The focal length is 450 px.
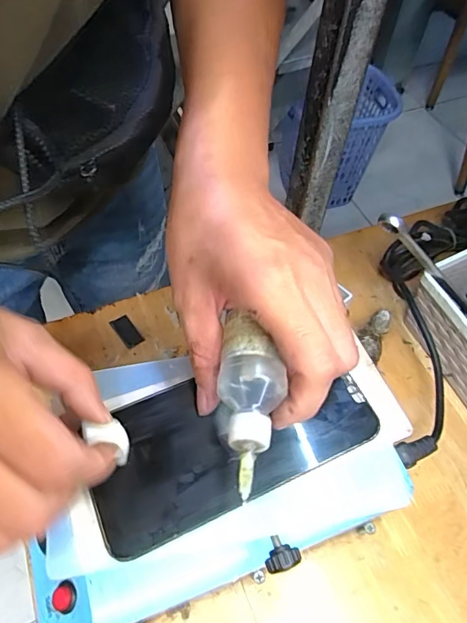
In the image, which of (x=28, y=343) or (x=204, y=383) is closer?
(x=28, y=343)

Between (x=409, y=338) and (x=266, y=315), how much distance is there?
288 millimetres

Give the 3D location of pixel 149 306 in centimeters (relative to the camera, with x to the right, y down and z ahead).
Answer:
(-8.6, -0.6, 46.0)

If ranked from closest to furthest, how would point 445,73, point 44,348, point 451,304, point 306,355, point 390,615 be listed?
point 306,355
point 44,348
point 390,615
point 451,304
point 445,73

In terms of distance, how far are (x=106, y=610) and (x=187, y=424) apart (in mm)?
111

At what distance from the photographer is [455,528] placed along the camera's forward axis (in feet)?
1.146

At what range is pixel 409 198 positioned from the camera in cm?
161.1

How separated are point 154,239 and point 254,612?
1.507 ft

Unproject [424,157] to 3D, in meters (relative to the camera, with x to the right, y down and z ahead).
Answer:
(0.735, -0.593, 1.743)

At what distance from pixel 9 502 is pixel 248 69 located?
0.256 meters

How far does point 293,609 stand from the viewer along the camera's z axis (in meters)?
0.321

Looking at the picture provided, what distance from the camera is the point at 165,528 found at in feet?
0.724

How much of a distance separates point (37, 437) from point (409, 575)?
0.967 feet

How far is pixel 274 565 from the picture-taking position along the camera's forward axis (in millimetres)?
232

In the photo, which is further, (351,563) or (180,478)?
(351,563)

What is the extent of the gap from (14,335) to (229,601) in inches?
9.63

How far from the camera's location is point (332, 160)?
0.376m

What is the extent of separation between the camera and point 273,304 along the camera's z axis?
0.208 metres

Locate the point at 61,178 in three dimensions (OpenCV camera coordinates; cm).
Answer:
(-11.4, -8.8, 30.0)

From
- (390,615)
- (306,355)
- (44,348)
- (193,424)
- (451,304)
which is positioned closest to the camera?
(306,355)

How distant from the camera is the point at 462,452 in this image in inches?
15.13

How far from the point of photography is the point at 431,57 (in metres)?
1.622

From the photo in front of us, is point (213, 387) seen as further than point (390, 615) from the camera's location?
No
